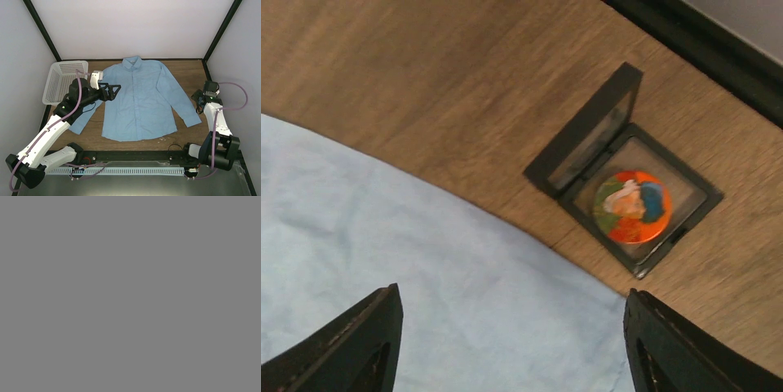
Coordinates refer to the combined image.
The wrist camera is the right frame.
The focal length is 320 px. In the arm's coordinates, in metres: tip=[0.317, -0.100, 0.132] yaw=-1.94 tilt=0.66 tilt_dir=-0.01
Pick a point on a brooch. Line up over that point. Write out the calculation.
Brooch: at (632, 206)
Where the gripper would land: (571, 281)
Offset right in the picture: about 0.039 m
Offset up in the picture: about 0.044 m
Picture right, in the arm's axes = (cos(yaw), sin(yaw)) = (cos(-1.94), sin(-1.94)) = (-0.361, -0.933)
Picture up, in the arm's axes = (-sin(yaw), cos(yaw)) = (0.933, -0.361)
Move = offset right * picture right + offset up * picture up = 0.039 * (-0.361, -0.933) + 0.044 * (0.933, -0.361) = (0.027, -0.052) m
Target = tip + move = (0.317, -0.100) + (0.027, -0.052) = (0.344, -0.152) m
Length of the move = sqrt(0.027^2 + (-0.052)^2) = 0.059 m
Lined up before the move (within 0.02 m)? 0.059 >= 0.02, so no
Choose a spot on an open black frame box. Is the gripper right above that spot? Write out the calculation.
Open black frame box: at (685, 192)
Where the gripper would land: (571, 281)
Offset right in the picture: about 0.069 m
Offset up in the picture: about 0.052 m
Picture right, in the arm's axes = (cos(yaw), sin(yaw)) = (cos(-1.94), sin(-1.94)) = (-0.361, -0.933)
Picture up, in the arm's axes = (-sin(yaw), cos(yaw)) = (0.933, -0.361)
Move = offset right * picture right + offset up * picture up = 0.069 * (-0.361, -0.933) + 0.052 * (0.933, -0.361) = (0.024, -0.083) m
Target = tip + move = (0.317, -0.100) + (0.024, -0.083) = (0.341, -0.183) m
Length of the move = sqrt(0.024^2 + (-0.083)^2) = 0.086 m
Lined up (within 0.02 m)? 0.086 >= 0.02, so no
